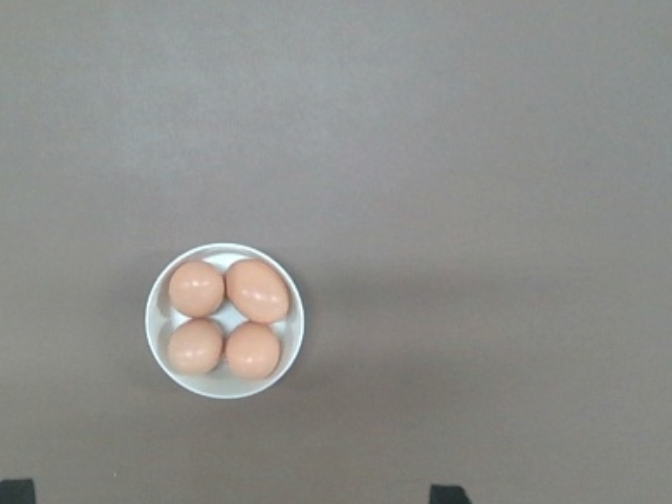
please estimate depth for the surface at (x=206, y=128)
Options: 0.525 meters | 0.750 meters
0.525 meters
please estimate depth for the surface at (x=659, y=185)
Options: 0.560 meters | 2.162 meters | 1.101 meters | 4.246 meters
0.560 meters
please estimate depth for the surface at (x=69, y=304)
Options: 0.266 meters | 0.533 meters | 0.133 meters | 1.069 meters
0.533 meters
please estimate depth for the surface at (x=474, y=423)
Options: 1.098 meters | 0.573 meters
0.573 meters
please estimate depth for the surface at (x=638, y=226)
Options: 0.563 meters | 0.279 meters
0.563 meters
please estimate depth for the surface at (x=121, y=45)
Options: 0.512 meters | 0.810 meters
0.512 meters
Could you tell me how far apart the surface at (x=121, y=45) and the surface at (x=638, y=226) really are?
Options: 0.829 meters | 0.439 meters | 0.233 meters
0.439 meters
